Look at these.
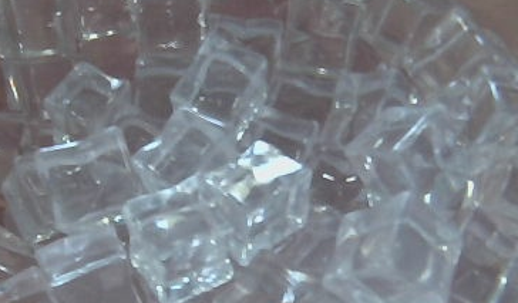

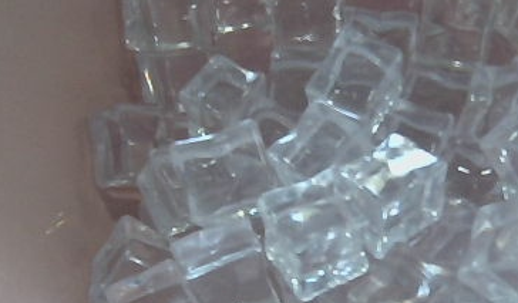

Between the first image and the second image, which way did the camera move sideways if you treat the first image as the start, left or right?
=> left
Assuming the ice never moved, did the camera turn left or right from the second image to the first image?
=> right
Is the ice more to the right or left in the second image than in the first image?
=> right
